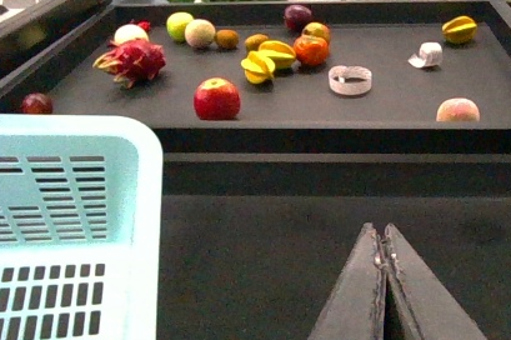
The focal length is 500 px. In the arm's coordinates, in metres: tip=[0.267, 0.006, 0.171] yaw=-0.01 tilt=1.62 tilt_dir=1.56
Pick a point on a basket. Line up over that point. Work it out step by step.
Basket: pixel (44, 203)
Going straight down, the gripper lands: below the picture
Gap right in the picture ≈ -0.263 m
Gap up in the picture ≈ 0.277 m
Picture right, in the arm's axes = (cos(yaw), sin(yaw)) = (cos(-0.01), sin(-0.01)) = (1.000, -0.010)
Picture up, in the arm's axes = (-sin(yaw), cos(yaw)) = (0.010, 1.000)
Move = gap right × picture right + gap up × picture up = -0.263 × (1.000, -0.010) + 0.277 × (0.010, 1.000) = (-0.260, 0.280) m
Goal = tip + move = (0.267, 0.006) + (-0.260, 0.280) = (0.007, 0.286) m
Length of the move = √((-0.260)² + 0.280²) = 0.382 m
Lined up before the move (within 0.02 m)? 0.382 ≥ 0.02, so no
